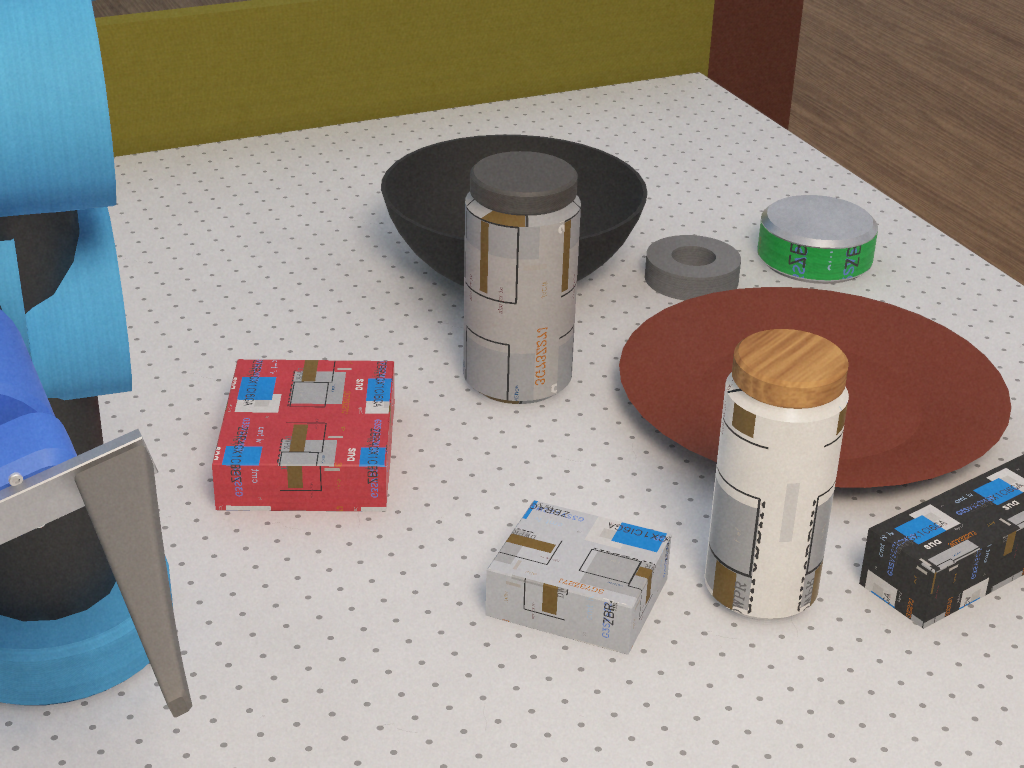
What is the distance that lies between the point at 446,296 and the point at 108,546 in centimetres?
62.8

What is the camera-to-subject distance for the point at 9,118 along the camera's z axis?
0.612 m

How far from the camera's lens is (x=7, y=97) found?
0.610m

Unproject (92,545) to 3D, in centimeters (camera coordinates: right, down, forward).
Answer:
(-20.0, 7.7, 78.1)

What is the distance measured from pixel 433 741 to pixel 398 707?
29 mm

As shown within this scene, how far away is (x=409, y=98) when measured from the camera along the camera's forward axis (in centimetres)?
143.6

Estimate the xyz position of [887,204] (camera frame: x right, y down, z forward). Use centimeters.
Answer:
(29.9, -14.3, 130.2)

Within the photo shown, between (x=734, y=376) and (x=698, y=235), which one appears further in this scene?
(x=698, y=235)

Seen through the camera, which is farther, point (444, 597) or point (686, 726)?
point (444, 597)

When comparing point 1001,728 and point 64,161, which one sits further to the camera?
point 1001,728

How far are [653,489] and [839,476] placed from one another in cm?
10.7

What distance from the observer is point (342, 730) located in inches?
30.52

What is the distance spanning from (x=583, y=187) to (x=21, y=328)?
2.032 feet

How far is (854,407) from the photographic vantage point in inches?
40.52

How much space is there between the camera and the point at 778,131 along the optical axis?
142.6cm

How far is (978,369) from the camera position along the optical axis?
104.7 centimetres

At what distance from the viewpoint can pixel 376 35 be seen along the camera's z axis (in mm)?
1393
